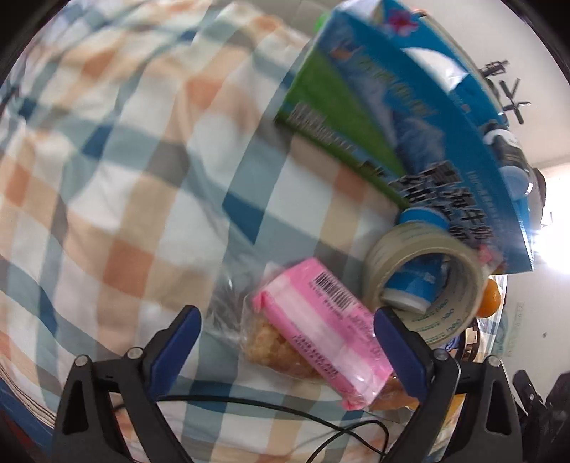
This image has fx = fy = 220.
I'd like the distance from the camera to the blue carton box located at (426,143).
11.3 centimetres
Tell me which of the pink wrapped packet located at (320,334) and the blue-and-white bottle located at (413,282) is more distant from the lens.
the blue-and-white bottle
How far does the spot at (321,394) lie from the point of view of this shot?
14.2 centimetres
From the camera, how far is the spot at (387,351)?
8.3 centimetres
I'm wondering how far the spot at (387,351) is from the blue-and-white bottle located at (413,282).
8.2 centimetres
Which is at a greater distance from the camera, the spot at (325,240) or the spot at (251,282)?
the spot at (325,240)
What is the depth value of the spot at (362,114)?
12.0 centimetres
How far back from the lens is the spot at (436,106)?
8.3 centimetres
